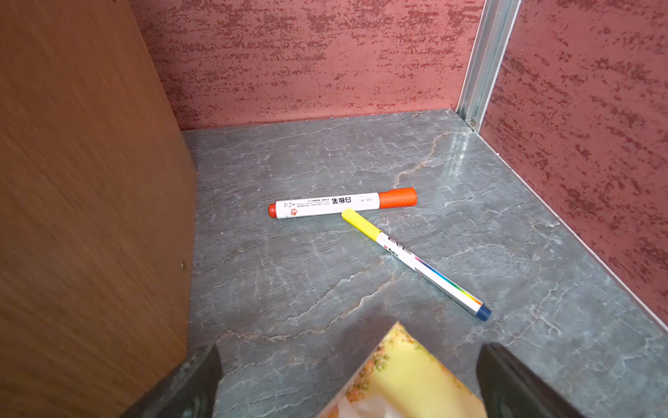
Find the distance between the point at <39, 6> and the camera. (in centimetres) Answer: 11.5 centimetres
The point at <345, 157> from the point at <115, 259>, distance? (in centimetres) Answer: 25.5 centimetres
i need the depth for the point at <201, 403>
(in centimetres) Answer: 9.0 centimetres
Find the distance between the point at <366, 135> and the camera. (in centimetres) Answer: 37.8 centimetres
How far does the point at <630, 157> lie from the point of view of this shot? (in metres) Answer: 0.251 metres
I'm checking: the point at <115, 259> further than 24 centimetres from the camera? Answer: No
